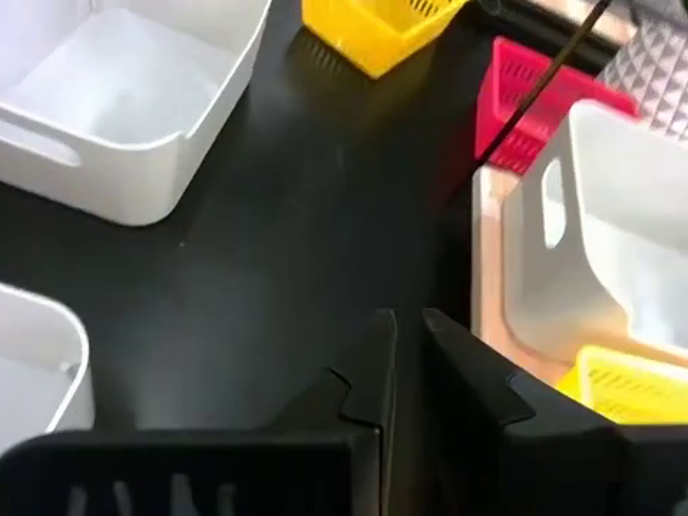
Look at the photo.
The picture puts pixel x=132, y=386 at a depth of 244mm.
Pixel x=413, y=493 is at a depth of 252mm.
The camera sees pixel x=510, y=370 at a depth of 74mm.
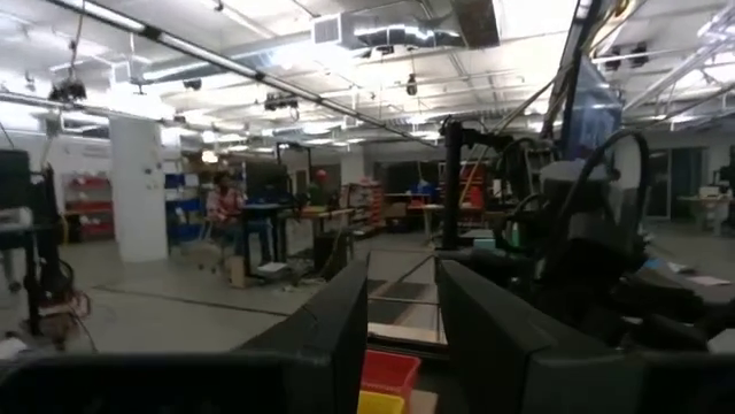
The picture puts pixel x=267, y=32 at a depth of 3990mm.
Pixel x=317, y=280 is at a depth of 4149mm.
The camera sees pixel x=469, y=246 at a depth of 1145mm.
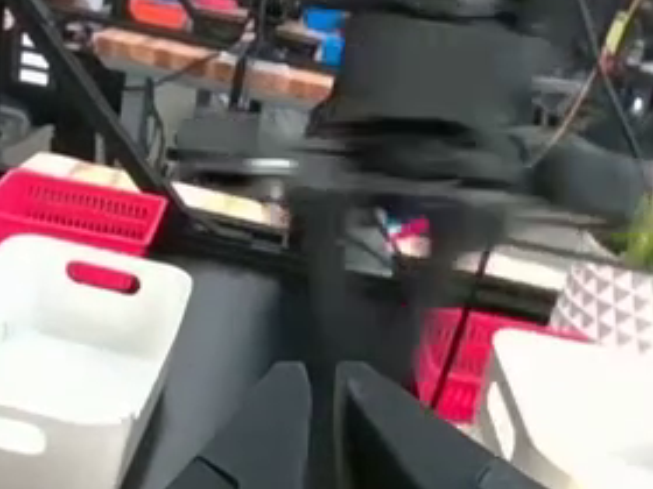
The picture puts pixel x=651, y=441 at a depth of 502mm.
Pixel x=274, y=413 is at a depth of 86mm.
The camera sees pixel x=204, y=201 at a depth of 882mm.
